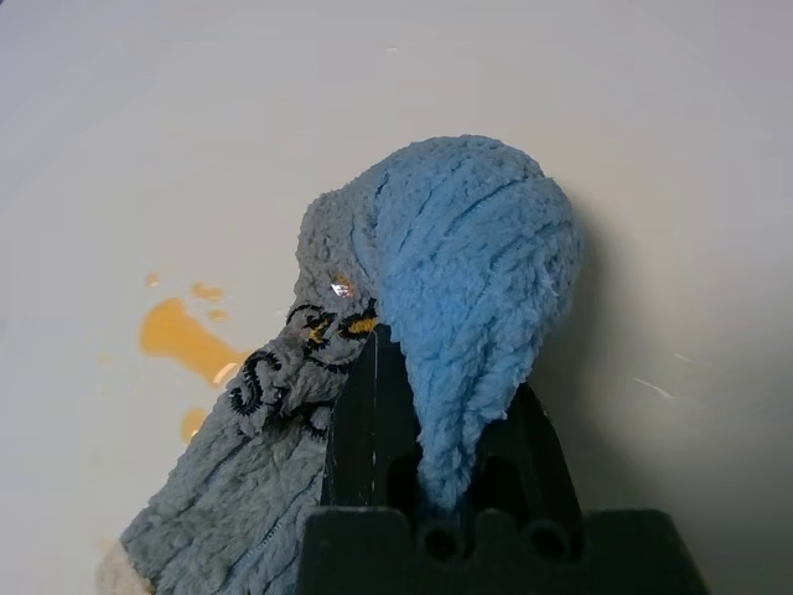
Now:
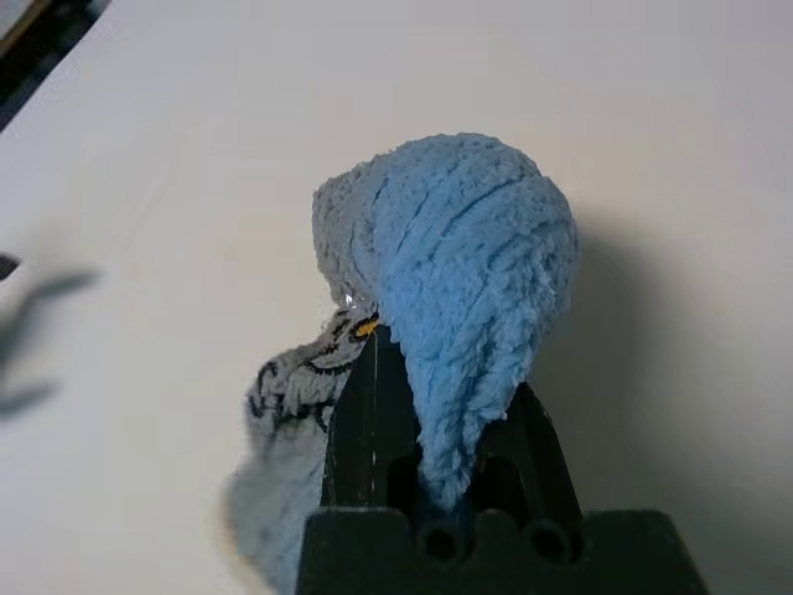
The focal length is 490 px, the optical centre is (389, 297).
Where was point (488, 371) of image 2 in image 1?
moved
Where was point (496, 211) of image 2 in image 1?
moved
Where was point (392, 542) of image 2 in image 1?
on the gripper
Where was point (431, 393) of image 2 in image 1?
moved
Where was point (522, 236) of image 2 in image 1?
moved
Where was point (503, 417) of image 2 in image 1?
on the gripper
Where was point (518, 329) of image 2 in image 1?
moved
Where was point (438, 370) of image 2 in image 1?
moved
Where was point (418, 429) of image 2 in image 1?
on the gripper
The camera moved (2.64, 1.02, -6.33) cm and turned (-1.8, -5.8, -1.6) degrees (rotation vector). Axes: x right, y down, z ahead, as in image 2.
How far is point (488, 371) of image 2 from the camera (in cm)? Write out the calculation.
In image 1: it moved, so can't triangulate
Depth ~ 8.7 cm
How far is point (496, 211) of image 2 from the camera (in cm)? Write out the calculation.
In image 1: it moved, so can't triangulate
Depth ~ 9.3 cm
